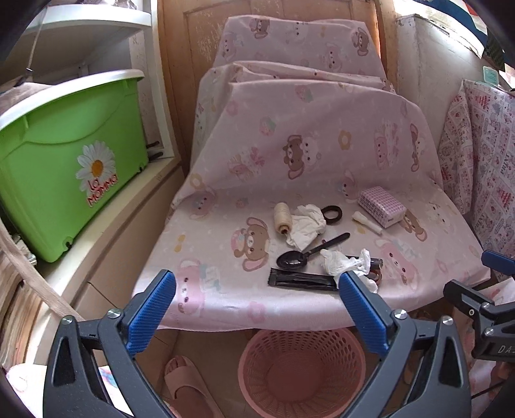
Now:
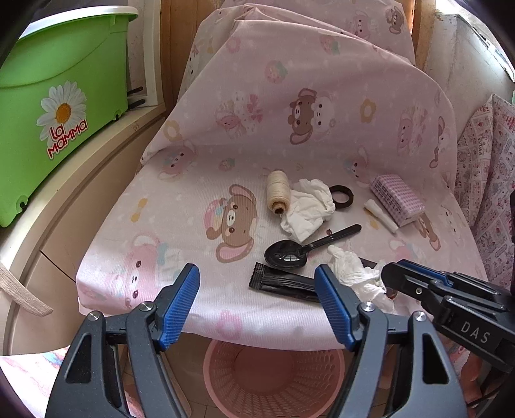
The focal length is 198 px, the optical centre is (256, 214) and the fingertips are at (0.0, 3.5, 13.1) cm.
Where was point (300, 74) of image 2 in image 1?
[286, 124]
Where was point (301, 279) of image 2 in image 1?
[303, 275]
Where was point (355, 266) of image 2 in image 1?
[339, 260]
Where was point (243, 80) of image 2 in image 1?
[244, 137]
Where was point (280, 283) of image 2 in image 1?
[288, 279]
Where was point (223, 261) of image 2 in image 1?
[248, 270]
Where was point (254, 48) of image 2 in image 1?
[248, 109]
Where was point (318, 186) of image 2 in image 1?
[311, 209]
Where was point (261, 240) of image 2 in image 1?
[274, 253]
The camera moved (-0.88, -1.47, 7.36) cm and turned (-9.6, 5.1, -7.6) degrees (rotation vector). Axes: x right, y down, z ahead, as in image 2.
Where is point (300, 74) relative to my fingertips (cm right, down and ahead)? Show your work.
In image 1: (286, 124)
Lens distortion: too large to triangulate
Depth ≈ 18.2 cm
Right of the camera ≈ 5.1 cm
Down from the camera ≈ -16.2 cm
From the fingertips = (right, down, depth) − fingertips = (5.1, -16.2, 18.2) − (0.0, 3.5, 13.1) = (5.1, -19.7, 5.1) cm
Between the fingers? no
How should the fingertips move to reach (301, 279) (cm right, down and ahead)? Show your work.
In image 1: (303, 275)
Lens distortion: small
With the camera's turn undone = (303, 275) rotated by (9.6, -5.1, 7.6) degrees = (277, 244)
Shift in y = 244 − 279 = -35 px
Pixels from centre = 244 − 214 = 30 px
Depth = (focal length × move down − pixels from centre × move ahead) / shift = (198 × (-1.47) − 30 × 7.36) / (-35) = (-291.06 − 220.8) / (-35) = -511.86 / (-35) = 14.6 cm
Right of the camera ≈ 3.5 cm
Down from the camera ≈ 5.1 cm
From the fingertips = (right, down, depth) − fingertips = (3.5, 5.1, 14.6) − (0.0, 3.5, 13.1) = (3.5, 1.6, 1.5) cm
Between the fingers? no
